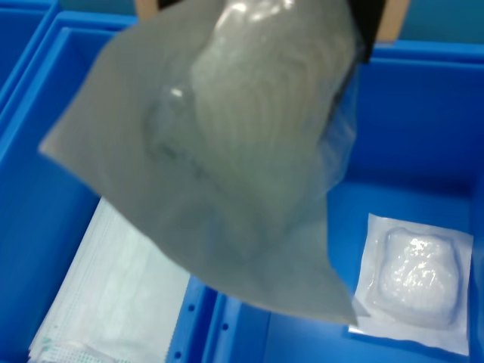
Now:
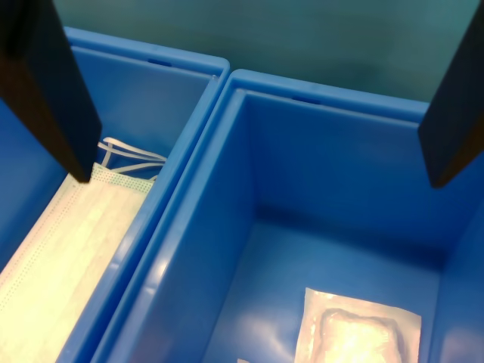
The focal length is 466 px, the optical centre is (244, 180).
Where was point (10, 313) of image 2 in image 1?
[96, 283]
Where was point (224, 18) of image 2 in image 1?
out of view
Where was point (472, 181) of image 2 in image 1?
out of view
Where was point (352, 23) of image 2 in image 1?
out of view
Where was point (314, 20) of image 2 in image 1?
out of view
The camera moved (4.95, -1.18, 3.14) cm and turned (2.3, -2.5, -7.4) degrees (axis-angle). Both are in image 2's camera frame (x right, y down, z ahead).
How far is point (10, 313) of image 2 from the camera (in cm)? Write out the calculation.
In image 1: (96, 283)
Lens distortion: small
Corrected for the turn = (96, 283) rotated by (-2.3, 2.5, 7.4) degrees = (104, 283)
Disparity in x = 104 − 10 = 94 px
Pixels from centre = 104 − 244 = -140 px
Depth = (focal length × move right − pixels from centre × move ahead) ÷ disparity = (466 × 4.95 − (-140) × 3.14) ÷ 94 = (2306.7 − (-439.6)) ÷ 94 = 2746.3 ÷ 94 = 29.2 cm
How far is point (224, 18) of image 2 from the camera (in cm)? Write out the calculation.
In image 1: out of view, so can't triangulate
Depth by eye ≈ 33.9 cm
